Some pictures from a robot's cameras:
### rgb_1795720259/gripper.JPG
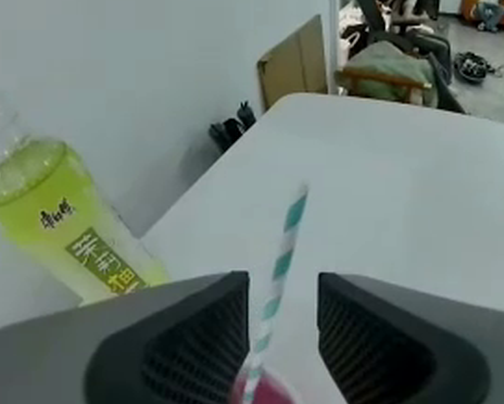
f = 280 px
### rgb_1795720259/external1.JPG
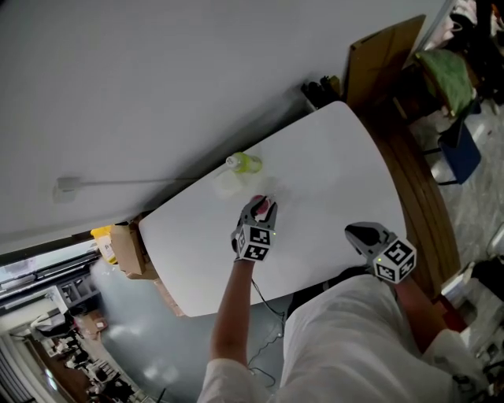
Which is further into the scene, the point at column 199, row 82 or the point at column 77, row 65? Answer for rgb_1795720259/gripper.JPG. point at column 199, row 82
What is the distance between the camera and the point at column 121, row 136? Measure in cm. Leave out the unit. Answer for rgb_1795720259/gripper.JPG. 40.1
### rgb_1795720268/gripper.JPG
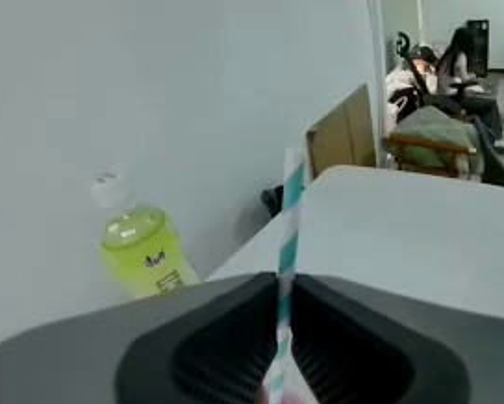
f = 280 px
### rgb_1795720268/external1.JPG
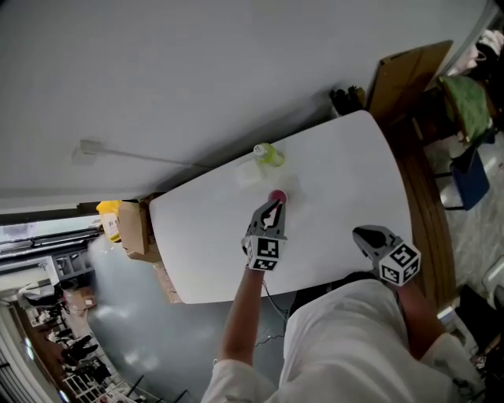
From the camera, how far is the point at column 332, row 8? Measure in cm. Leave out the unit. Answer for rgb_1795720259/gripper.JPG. 116.7
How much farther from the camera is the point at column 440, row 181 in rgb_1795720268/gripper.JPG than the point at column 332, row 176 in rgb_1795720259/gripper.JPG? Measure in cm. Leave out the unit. 12.3
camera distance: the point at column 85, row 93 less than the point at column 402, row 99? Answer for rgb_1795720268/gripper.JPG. yes
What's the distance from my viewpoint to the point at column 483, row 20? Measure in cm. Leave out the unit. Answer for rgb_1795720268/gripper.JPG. 280.0
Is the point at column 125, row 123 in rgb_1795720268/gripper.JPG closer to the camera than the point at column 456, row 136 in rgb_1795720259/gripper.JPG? no
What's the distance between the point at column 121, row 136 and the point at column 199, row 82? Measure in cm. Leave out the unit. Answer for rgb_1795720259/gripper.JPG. 20.5
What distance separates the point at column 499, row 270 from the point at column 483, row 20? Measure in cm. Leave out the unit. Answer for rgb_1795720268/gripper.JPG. 487.1
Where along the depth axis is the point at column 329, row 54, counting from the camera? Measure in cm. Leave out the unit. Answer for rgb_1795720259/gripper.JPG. 130.7
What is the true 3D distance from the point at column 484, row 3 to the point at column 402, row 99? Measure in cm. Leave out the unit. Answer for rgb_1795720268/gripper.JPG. 322.7
